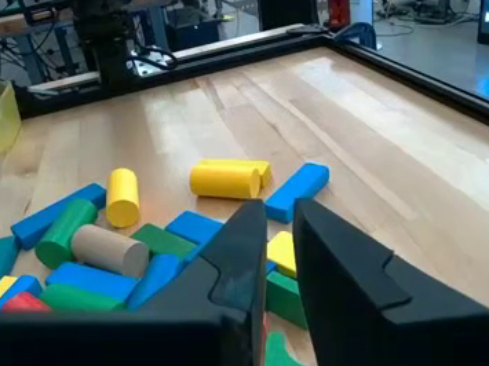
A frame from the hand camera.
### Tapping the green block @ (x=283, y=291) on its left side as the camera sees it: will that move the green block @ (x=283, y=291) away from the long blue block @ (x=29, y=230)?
yes

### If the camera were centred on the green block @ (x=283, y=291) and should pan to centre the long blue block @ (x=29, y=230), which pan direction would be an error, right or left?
right

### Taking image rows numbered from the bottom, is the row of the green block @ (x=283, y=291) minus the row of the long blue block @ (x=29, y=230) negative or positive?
negative

